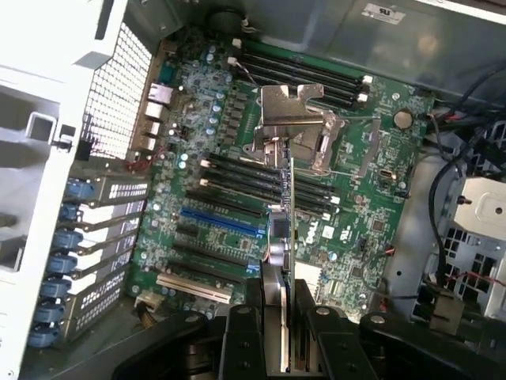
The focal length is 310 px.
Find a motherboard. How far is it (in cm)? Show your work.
Pixel: (202, 241)
Opposite edges: (153, 162), (399, 216)
Apparent size = √((399 − 153)² + (216 − 162)²) = 252 px
Physical size ≈ 28.7 cm
Distance from the camera = focal length × physical size / apparent size = 310 × 28.7 / 252 = 35.3 cm
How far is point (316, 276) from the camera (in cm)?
35.0
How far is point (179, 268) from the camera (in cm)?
35.8
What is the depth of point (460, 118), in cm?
31.8
